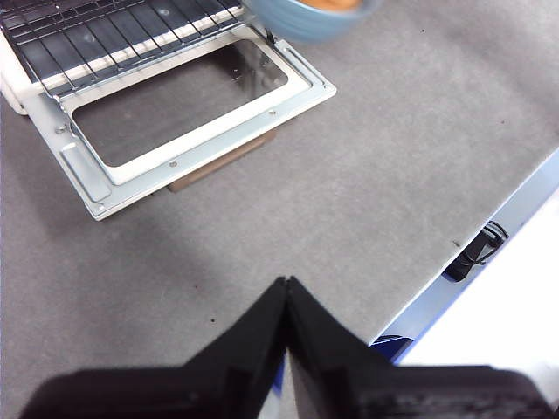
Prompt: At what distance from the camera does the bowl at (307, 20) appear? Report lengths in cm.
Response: 33.7 centimeters

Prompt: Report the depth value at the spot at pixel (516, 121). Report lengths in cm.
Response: 53.2 centimeters

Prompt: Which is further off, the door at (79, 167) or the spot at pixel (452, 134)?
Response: the spot at pixel (452, 134)

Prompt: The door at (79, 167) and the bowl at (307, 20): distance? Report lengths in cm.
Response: 24.3 centimeters

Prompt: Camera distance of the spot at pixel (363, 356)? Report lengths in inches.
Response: 3.2 inches

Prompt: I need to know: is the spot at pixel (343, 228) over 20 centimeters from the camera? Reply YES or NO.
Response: YES

